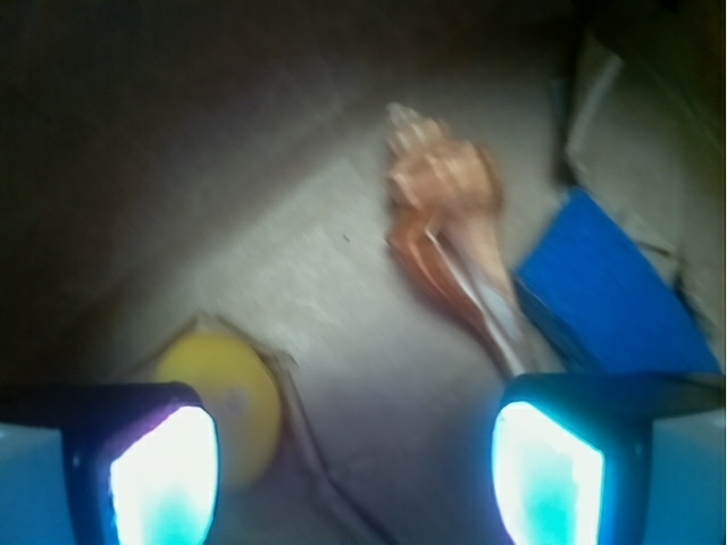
Operator: Does the gap between the lens and the tan-orange spiral seashell located at (449, 217) exceed 21 cm?
Robot: No.
Operator: Please compute the straight-line distance between the blue sponge located at (613, 290) and the tan-orange spiral seashell located at (449, 217). I need it in cm.
Robot: Around 4.7 cm.
Operator: The blue sponge located at (613, 290) — depth, in cm?
Robot: Around 9.4 cm.
Operator: Measure how far the point at (685, 283) and the point at (242, 251) are from each other. I need it in cm.
Robot: Around 12.7 cm.
Operator: camera to the point at (165, 320) distance pls
I need it in cm.
Robot: Around 10.5 cm.
Operator: How much distance lies between the point at (402, 357) and the point at (661, 294), point to point, in cm?
Robot: Around 7.1 cm.
